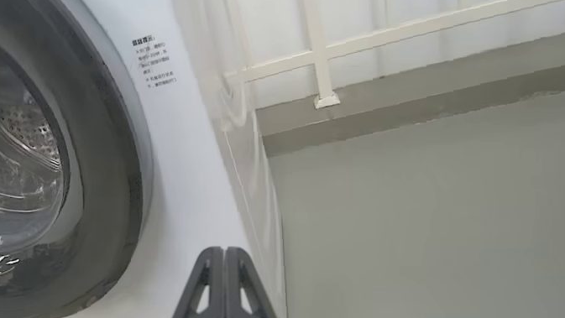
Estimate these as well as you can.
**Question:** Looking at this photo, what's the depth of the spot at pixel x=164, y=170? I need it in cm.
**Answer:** Seen from the camera, the spot at pixel x=164, y=170 lies at a depth of 41.6 centimetres.

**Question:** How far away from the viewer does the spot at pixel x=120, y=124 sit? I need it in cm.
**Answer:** The estimated depth of the spot at pixel x=120, y=124 from the camera is 34.9 centimetres.

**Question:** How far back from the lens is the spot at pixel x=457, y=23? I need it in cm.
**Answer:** In camera coordinates, the spot at pixel x=457, y=23 has a depth of 118.7 centimetres.

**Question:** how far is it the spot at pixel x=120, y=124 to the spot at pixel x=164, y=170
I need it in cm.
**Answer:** Straight-line distance, the spot at pixel x=120, y=124 to the spot at pixel x=164, y=170: 8.2 centimetres.

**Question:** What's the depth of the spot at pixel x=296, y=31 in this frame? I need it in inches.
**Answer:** The camera is separated from the spot at pixel x=296, y=31 by 46.8 inches.

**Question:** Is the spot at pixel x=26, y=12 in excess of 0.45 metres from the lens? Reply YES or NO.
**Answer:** NO

